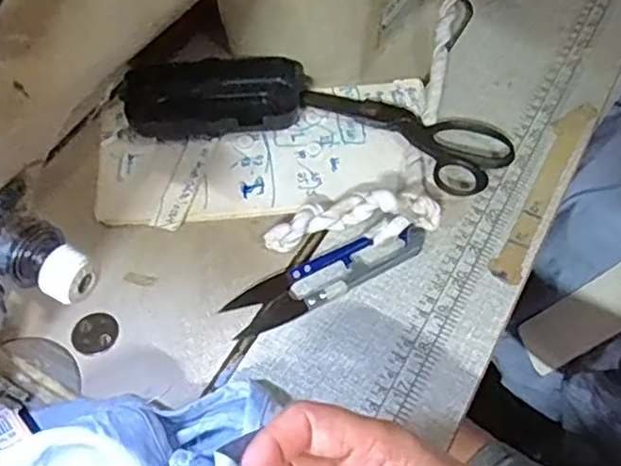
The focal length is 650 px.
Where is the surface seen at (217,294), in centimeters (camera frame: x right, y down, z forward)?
(-5.2, 3.4, 36.2)

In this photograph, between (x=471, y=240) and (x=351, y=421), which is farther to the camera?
(x=471, y=240)

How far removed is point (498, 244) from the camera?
0.382 meters

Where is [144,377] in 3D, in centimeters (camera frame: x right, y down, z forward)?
(-8.6, 7.5, 33.4)

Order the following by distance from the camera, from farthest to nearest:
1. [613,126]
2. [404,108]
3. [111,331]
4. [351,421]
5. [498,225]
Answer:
1. [613,126]
2. [404,108]
3. [498,225]
4. [111,331]
5. [351,421]

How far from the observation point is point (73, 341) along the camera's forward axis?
346 millimetres

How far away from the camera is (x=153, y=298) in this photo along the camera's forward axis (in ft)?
1.183

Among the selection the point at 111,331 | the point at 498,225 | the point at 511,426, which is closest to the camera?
the point at 111,331

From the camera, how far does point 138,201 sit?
0.391m

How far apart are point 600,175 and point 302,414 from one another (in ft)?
1.252

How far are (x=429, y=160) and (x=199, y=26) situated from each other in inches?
7.49

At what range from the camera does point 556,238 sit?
559mm

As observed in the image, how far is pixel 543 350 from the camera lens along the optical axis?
22.28 inches

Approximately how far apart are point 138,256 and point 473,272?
0.192 m

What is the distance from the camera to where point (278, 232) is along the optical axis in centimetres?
37.0

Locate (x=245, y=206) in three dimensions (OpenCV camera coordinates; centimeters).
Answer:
(-3.9, -1.6, 39.3)

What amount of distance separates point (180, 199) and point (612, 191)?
0.340 m

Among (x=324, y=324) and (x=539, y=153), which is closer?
(x=324, y=324)

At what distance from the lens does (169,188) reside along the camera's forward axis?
39.8 centimetres

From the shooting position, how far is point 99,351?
0.343m

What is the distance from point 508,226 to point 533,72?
0.137 m

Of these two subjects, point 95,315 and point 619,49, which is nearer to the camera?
point 95,315

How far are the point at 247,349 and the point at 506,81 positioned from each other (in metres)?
0.263
